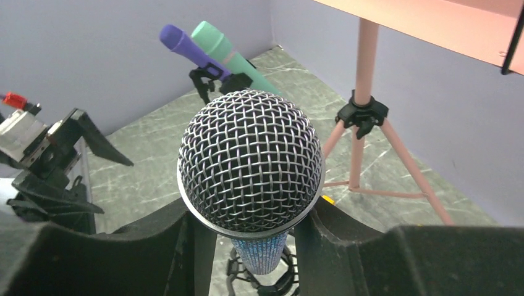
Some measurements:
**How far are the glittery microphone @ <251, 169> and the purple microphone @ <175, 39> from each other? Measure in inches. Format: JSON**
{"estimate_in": 21.0}

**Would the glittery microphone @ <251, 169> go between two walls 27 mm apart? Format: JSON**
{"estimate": false}

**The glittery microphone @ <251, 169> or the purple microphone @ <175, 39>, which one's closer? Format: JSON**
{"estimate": "glittery microphone"}

